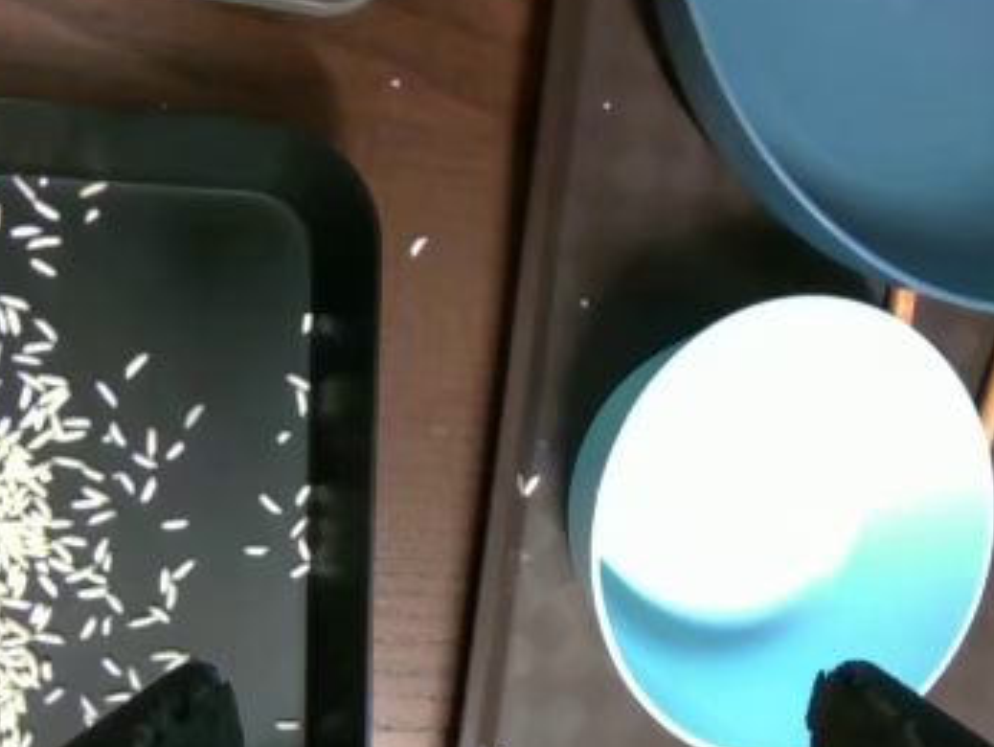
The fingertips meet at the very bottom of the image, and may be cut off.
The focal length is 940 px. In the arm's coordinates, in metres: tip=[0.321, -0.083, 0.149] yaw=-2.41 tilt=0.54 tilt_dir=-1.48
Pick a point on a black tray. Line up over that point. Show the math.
Black tray: pixel (228, 248)
Spot straight below the gripper: (309, 496)
Gap right in the image: about -0.020 m
Gap up in the image: about 0.063 m
Image right, in the arm's axes = (cos(yaw), sin(yaw)) = (cos(-2.41), sin(-2.41)) = (-0.744, -0.668)
Image up, in the arm's axes = (-sin(yaw), cos(yaw)) = (0.668, -0.744)
Move = gap right * image right + gap up * image up = -0.020 * (-0.744, -0.668) + 0.063 * (0.668, -0.744) = (0.057, -0.034) m
Goal = tip + move = (0.321, -0.083) + (0.057, -0.034) = (0.378, -0.117) m
Distance to move = sqrt(0.057^2 + (-0.034)^2) = 0.066 m
Lined up before the move (within 0.02 m)? 0.066 >= 0.02, so no
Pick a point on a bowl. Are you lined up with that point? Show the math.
Bowl: pixel (782, 484)
Spot straight below the gripper: (309, 496)
Gap right in the image: about 0.139 m
Gap up in the image: about -0.001 m
Image right, in the arm's axes = (cos(yaw), sin(yaw)) = (cos(-2.41), sin(-2.41)) = (-0.744, -0.668)
Image up, in the arm's axes = (-sin(yaw), cos(yaw)) = (0.668, -0.744)
Move = gap right * image right + gap up * image up = 0.139 * (-0.744, -0.668) + (-0.001) * (0.668, -0.744) = (-0.104, -0.092) m
Goal = tip + move = (0.321, -0.083) + (-0.104, -0.092) = (0.217, -0.175) m
Distance to move = sqrt((-0.104)^2 + (-0.092)^2) = 0.139 m
Lined up (within 0.02 m)? 0.139 >= 0.02, so no
